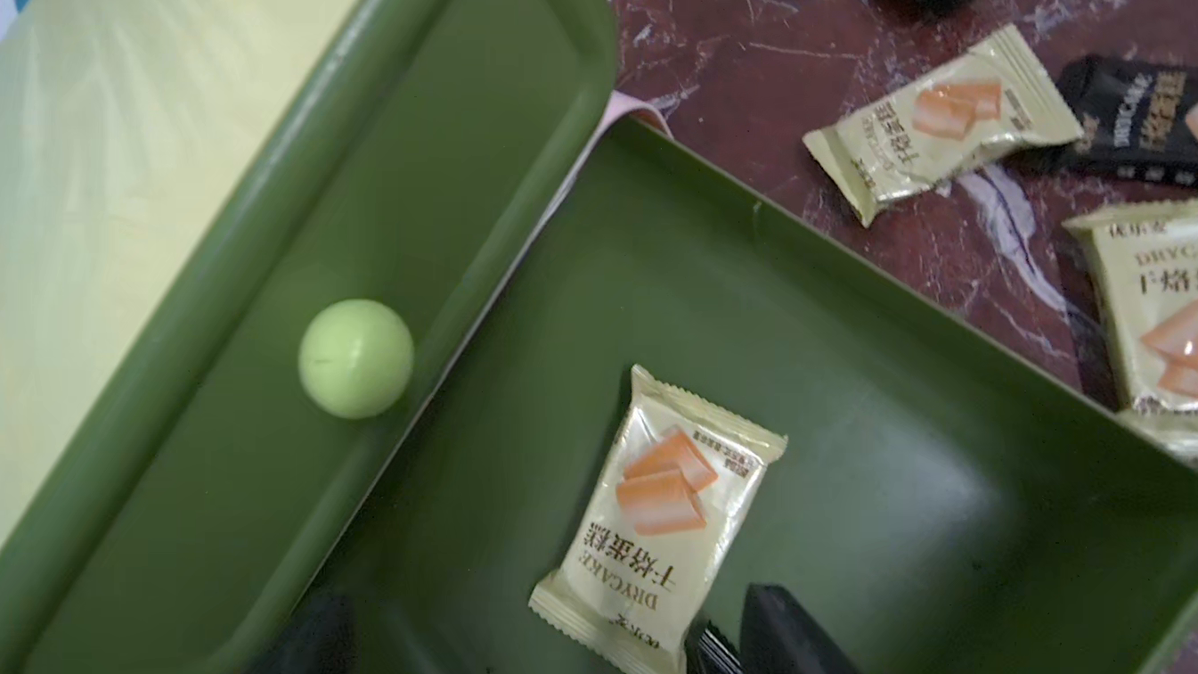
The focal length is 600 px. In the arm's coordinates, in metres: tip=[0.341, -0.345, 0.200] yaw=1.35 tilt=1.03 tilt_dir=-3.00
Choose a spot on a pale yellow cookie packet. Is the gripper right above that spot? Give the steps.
Pale yellow cookie packet: pixel (1179, 258)
Where the gripper would land: (782, 596)
Gap right in the picture ≈ 0.150 m
Gap up in the picture ≈ 0.096 m
Picture right, in the arm's axes = (cos(yaw), sin(yaw)) = (cos(1.35), sin(1.35)) = (0.219, 0.976)
Picture up, in the arm's axes = (-sin(yaw), cos(yaw)) = (-0.976, 0.219)
Move = gap right × picture right + gap up × picture up = 0.150 × (0.219, 0.976) + 0.096 × (-0.976, 0.219) = (-0.061, 0.167) m
New position = tip + move = (0.341, -0.345) + (-0.061, 0.167) = (0.280, -0.178) m
Distance to move = √((-0.061)² + 0.167²) = 0.178 m
Lined up (within 0.02 m)? 0.178 ≥ 0.02, so no
